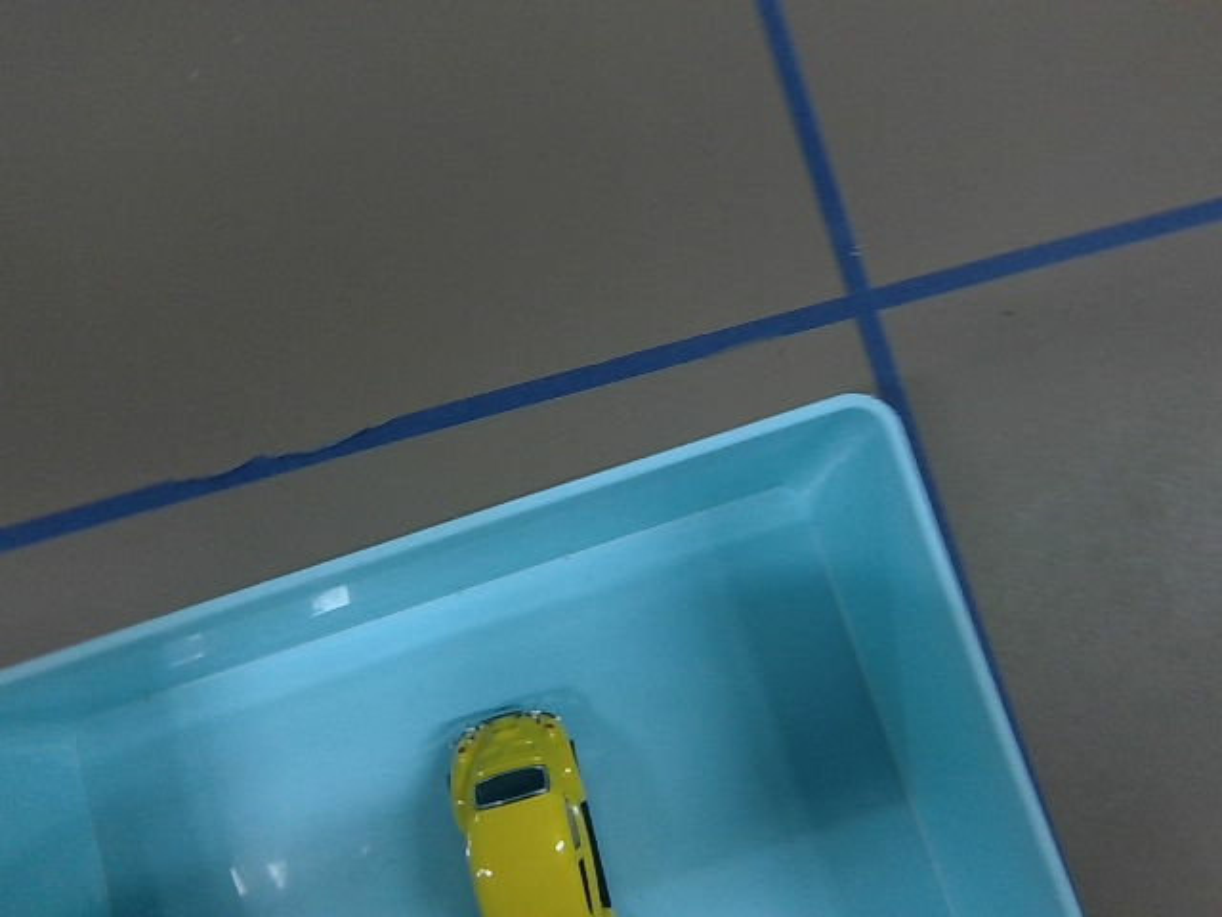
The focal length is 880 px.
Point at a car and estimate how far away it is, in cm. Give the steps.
Location: (516, 778)
Edges: (464, 836), (587, 807)
Apparent size = √((587 - 464)² + (836 - 807)²) = 126 px
Actual size ≈ 4.5 cm
Distance from the camera = focal length · actual size / apparent size = 880 · 4.5 / 126 = 31.4 cm
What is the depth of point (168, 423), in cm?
37.5
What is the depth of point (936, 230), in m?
0.385
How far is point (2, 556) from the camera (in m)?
0.365
